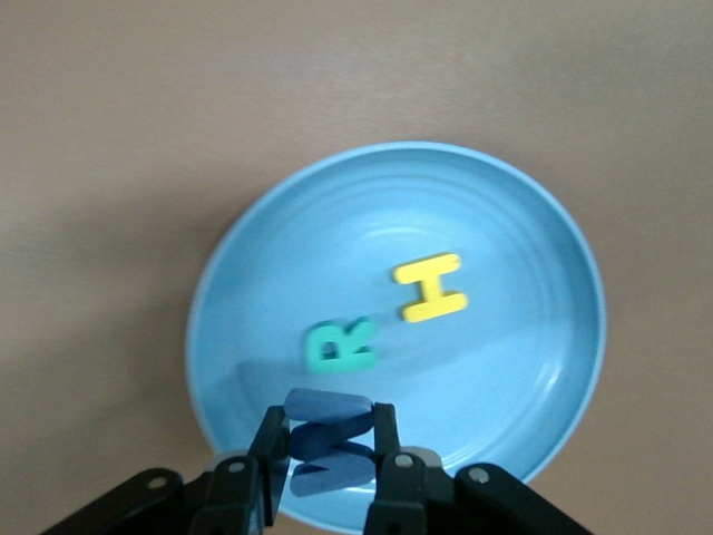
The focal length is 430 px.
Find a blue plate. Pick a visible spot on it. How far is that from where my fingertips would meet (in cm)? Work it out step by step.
Where the fingertips would meet: pixel (330, 426), depth ~ 16.4 cm
Blue plate: pixel (488, 381), depth ~ 23.2 cm
Forward = object depth - fingertip depth = 23.2 - 16.4 = 6.8 cm
Right of the fingertips ~ 8.1 cm
Down from the fingertips ~ 0.1 cm
Straight-line distance = sqrt(forward**2 + right**2 + down**2) = sqrt(6.8**2 + 8.1**2 + 0.1**2) = 10.6 cm
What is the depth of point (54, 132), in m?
0.184
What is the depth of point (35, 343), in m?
0.203
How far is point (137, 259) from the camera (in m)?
0.200
